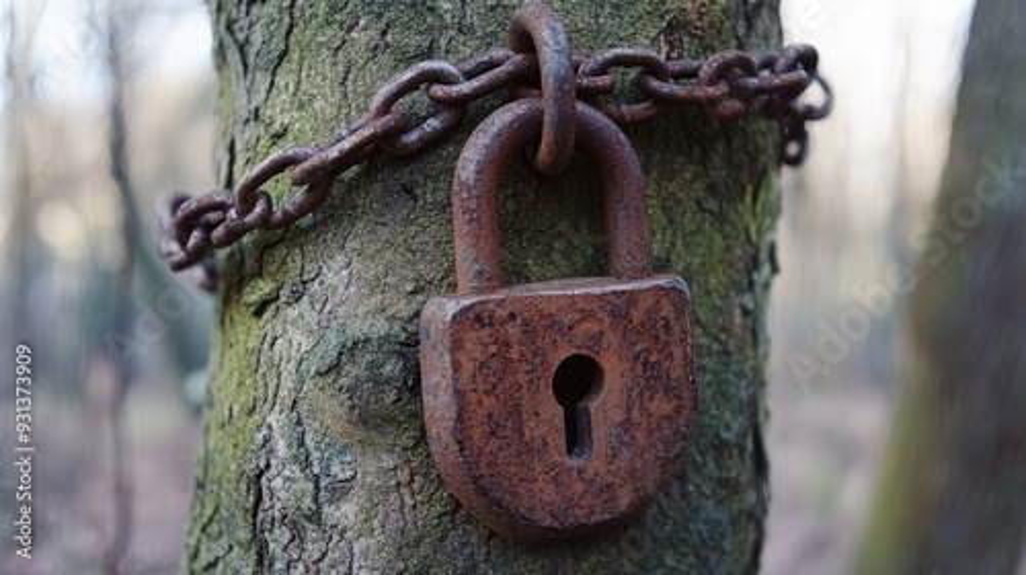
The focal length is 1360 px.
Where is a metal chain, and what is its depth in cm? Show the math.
Position in the image: (454, 95)
Edge pixels: (165, 206), (817, 58)
Apparent size = sqrt((817 - 165)^2 + (206 - 58)^2) = 669 px
Real size ≈ 17.6 cm
Distance = focal length * real size / apparent size = 1360 * 17.6 / 669 = 35.8 cm
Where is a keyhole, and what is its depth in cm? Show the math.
Position in the image: (577, 401)
Edge pixels: (577, 356), (577, 456)
Apparent size = 456 - 356 = 100 px
Real size ≈ 2.6 cm
Distance = focal length * real size / apparent size = 1360 * 2.6 / 100 = 35.4 cm
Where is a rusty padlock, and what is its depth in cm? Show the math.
Position in the image: (557, 354)
Edge pixels: (532, 99), (561, 534)
Apparent size = sqrt((561 - 532)^2 + (534 - 99)^2) = 436 px
Real size ≈ 10.9 cm
Distance = focal length * real size / apparent size = 1360 * 10.9 / 436 = 34.0 cm
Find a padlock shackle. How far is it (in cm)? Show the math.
Position in the image: (489, 175)
Edge pixels: (452, 198), (643, 187)
Apparent size = sqrt((643 - 452)^2 + (198 - 187)^2) = 191 px
Real size ≈ 4.8 cm
Distance = focal length * real size / apparent size = 1360 * 4.8 / 191 = 34.2 cm
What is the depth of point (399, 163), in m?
0.35
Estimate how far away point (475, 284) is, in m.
0.34
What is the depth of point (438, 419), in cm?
33.1
